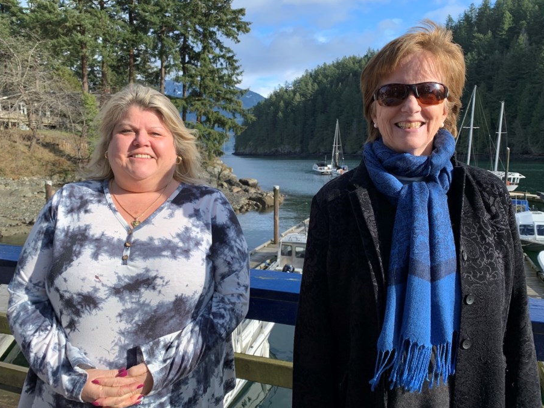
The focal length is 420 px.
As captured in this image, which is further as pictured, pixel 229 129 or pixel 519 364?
pixel 229 129

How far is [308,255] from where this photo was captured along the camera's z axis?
1273mm

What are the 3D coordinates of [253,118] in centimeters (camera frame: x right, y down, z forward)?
(-119, -543, 2640)

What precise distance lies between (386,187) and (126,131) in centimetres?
95

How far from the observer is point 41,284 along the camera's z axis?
57.0 inches

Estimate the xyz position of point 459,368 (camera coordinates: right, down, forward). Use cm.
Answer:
(53, 46, 117)

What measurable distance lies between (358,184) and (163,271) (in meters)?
0.70

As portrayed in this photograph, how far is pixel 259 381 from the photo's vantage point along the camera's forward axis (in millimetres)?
1870

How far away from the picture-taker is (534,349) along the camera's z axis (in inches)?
48.3

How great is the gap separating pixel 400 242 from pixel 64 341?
1137 millimetres

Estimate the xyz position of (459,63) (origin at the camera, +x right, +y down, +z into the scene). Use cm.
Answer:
(60, -45, 133)

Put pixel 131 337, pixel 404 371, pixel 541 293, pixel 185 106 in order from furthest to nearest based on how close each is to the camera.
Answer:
pixel 185 106, pixel 541 293, pixel 131 337, pixel 404 371

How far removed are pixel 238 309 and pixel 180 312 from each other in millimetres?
194

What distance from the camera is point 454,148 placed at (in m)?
1.28

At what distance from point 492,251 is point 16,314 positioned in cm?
152

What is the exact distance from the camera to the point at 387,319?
1143 millimetres

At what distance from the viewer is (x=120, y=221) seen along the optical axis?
4.82ft

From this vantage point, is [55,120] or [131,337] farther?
[55,120]

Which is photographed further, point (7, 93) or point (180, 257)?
point (7, 93)

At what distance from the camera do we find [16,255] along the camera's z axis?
1.98 m

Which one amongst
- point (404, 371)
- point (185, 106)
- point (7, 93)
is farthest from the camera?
point (185, 106)

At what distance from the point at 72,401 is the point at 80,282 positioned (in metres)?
0.39

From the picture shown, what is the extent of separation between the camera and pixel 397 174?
131 centimetres
